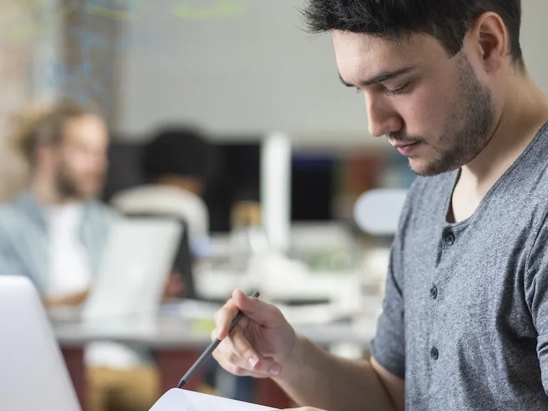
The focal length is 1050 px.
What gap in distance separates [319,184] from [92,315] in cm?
215

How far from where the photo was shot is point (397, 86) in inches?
44.1

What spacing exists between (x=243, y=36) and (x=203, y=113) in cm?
43

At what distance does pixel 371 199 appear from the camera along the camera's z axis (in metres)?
3.19

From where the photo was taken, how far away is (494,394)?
110cm

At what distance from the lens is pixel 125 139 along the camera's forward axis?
17.0 feet

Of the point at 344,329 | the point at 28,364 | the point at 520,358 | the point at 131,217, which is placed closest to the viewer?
the point at 28,364

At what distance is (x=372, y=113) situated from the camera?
115 cm

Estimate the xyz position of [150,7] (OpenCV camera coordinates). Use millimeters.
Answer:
(-598, -955, 5097)

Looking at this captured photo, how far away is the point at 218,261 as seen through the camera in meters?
4.61

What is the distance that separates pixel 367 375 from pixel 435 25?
481mm

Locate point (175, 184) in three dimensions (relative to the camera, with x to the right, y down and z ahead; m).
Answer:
(-0.47, -0.10, 4.94)

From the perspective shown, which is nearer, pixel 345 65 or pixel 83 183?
pixel 345 65

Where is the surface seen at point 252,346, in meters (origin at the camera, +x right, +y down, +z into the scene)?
(-0.03, 0.16, 1.21)

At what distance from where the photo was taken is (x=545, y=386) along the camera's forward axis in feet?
3.24

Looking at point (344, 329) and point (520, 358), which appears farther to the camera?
point (344, 329)

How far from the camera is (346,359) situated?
4.34 feet

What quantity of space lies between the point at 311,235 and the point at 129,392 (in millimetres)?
1902

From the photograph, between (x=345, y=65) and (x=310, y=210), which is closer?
(x=345, y=65)

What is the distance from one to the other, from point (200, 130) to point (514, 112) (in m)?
4.16

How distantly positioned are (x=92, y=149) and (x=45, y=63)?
0.64 m

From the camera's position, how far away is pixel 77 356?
134 inches

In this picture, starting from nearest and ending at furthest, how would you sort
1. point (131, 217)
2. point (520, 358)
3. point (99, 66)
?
point (520, 358) < point (131, 217) < point (99, 66)
